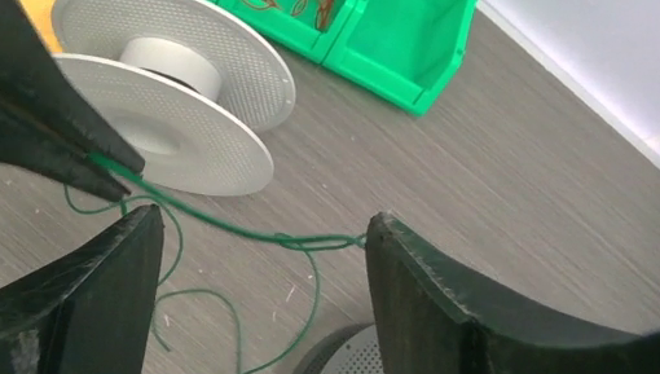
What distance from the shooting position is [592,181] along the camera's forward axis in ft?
2.297

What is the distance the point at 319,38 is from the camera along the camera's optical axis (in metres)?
0.554

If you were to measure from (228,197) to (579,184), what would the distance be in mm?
423

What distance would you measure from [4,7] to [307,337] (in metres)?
0.456

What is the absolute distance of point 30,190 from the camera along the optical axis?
18.01 inches

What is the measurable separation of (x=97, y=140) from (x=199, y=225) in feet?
1.272

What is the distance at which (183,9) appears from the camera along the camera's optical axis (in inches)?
13.91

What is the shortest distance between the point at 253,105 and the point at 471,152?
29.5 cm

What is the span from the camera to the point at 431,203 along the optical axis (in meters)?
0.607

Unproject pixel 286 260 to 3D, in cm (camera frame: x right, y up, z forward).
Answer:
(-4.2, -6.8, 52.9)

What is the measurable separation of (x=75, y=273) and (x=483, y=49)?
67.3 cm

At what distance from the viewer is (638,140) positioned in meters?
0.752

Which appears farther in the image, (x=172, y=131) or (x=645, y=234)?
(x=645, y=234)

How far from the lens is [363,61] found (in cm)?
56.6

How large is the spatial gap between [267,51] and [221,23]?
0.118ft

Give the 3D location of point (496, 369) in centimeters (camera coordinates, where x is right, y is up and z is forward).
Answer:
(1.8, -2.0, 6.5)

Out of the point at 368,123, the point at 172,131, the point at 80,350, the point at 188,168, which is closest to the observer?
the point at 80,350

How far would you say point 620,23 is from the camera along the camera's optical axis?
670 millimetres

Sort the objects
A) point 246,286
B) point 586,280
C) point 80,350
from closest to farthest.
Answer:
1. point 80,350
2. point 246,286
3. point 586,280

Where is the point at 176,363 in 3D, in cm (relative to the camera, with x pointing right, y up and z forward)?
(-13.0, -14.8, 46.8)

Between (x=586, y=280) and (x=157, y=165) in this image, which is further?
(x=586, y=280)

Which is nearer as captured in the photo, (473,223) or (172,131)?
(172,131)

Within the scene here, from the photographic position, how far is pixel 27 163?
11.4cm
